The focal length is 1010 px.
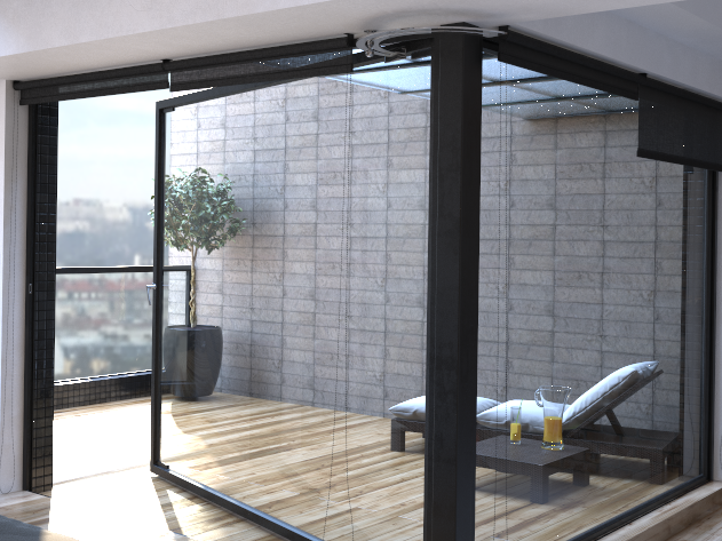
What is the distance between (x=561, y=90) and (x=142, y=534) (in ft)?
8.50

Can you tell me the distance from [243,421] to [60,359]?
3.44 m

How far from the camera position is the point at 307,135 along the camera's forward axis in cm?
434

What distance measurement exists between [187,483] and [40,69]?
220cm

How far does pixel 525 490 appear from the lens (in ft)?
13.1

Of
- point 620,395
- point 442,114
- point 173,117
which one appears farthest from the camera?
point 173,117

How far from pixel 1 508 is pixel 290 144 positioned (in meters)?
2.19

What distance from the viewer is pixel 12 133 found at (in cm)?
501

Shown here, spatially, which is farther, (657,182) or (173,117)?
(173,117)

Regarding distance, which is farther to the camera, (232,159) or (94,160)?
(94,160)

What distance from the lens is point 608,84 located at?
168 inches

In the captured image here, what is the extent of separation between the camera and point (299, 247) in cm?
439

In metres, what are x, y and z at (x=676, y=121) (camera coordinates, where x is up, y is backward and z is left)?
(0.72, -4.89, -1.52)

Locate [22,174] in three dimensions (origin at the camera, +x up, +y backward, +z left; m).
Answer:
(0.48, -5.06, 1.70)

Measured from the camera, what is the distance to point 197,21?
140 inches

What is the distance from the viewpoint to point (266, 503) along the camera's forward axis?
183 inches

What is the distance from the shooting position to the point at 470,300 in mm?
3558

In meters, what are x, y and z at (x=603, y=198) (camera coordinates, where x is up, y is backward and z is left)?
(0.32, -4.49, -1.07)

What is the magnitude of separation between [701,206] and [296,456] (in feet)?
8.63

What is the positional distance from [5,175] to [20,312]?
690mm

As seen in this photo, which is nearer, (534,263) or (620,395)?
(534,263)

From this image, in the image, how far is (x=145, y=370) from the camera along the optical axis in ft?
27.7

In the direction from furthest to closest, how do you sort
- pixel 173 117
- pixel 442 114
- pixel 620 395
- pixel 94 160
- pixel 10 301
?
pixel 94 160, pixel 173 117, pixel 10 301, pixel 620 395, pixel 442 114
